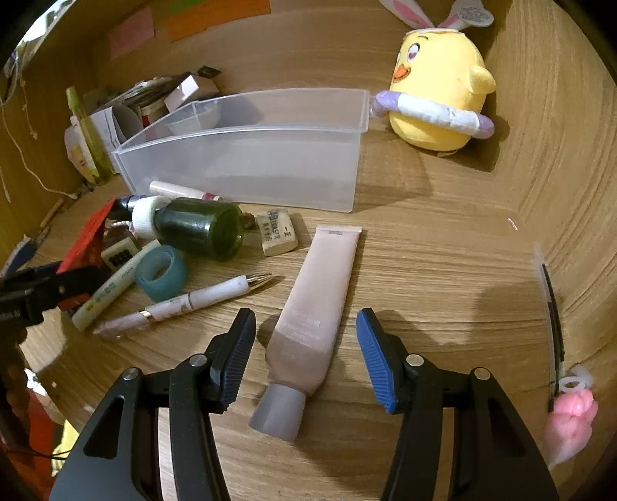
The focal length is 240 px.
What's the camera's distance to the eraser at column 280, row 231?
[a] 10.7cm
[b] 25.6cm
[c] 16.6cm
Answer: c
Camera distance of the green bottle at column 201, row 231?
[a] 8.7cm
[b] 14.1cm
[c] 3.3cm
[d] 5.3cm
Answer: b
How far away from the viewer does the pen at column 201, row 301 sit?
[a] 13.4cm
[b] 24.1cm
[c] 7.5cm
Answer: a
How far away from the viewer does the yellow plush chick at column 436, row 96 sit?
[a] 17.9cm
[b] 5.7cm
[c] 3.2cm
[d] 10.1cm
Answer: a
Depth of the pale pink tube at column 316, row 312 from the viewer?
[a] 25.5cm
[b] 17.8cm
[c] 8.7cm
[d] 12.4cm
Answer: d
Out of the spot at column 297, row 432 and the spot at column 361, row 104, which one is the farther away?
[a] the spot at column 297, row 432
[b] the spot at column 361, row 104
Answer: b
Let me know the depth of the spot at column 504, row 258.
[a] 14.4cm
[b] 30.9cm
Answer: a
